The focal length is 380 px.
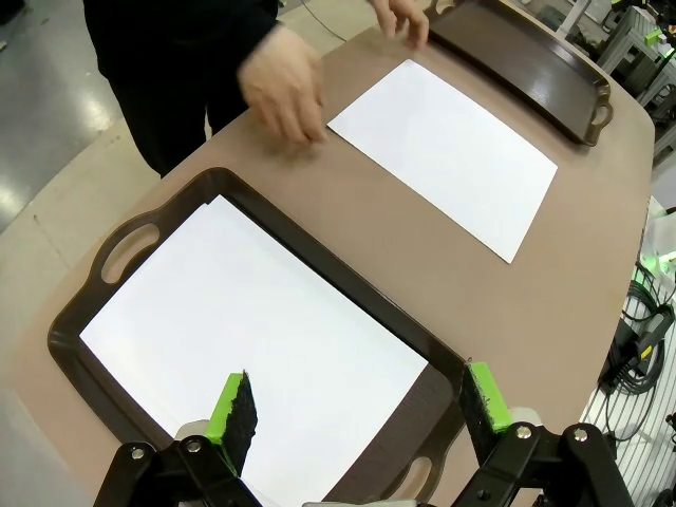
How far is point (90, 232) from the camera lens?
4.344 ft

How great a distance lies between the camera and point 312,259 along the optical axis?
40.5 cm

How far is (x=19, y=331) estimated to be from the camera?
3.727ft

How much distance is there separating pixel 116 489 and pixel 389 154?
471 mm

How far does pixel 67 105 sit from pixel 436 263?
80.46 inches

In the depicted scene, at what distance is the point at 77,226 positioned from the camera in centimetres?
132.3

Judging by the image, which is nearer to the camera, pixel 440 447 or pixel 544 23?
pixel 440 447

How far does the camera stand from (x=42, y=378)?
1.047ft

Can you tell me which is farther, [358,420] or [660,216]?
[660,216]

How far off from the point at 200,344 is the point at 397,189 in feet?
0.96

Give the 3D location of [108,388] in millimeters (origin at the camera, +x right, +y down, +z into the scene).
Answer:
(-246, 123, 333)

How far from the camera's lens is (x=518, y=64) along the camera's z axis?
0.60 m

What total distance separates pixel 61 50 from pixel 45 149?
823mm

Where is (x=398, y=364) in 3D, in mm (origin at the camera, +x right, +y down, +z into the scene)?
(58, 98, 387)

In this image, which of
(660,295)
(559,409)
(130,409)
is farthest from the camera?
(660,295)

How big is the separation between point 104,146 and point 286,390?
5.439ft

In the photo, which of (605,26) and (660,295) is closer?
(660,295)

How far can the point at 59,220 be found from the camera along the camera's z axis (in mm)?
1316

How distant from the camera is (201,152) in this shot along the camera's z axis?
440mm

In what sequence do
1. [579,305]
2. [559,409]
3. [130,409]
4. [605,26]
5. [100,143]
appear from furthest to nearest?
[605,26] → [100,143] → [579,305] → [559,409] → [130,409]

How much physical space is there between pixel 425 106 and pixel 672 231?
65.9 centimetres

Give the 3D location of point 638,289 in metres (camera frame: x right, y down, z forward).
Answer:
(0.640, 0.041, 0.651)

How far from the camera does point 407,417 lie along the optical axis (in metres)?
0.37
